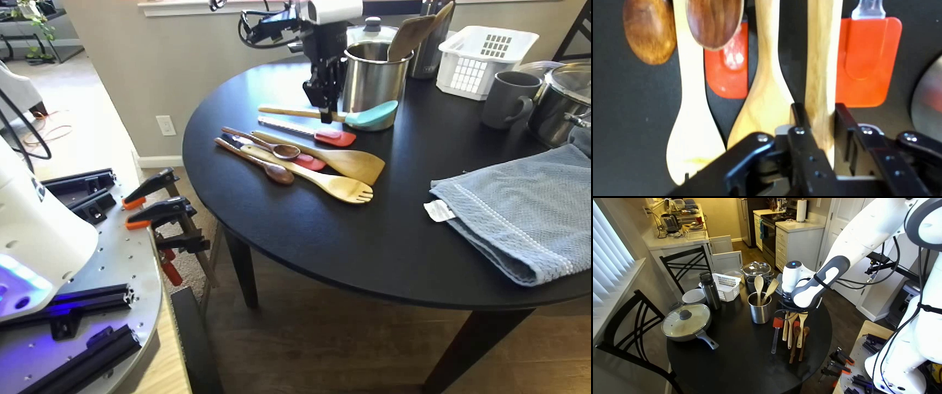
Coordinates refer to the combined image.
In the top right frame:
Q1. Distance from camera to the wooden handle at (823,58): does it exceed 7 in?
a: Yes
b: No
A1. b

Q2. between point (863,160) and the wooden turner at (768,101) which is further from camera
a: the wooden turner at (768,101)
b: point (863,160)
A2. a

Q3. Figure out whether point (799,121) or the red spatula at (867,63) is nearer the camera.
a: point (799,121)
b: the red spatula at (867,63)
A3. a

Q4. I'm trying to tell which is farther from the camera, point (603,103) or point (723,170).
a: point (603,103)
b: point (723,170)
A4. a

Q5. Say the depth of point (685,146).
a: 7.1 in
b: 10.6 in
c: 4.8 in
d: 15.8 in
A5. b

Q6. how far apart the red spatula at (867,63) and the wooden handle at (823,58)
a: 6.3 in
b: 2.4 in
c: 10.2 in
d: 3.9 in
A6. d

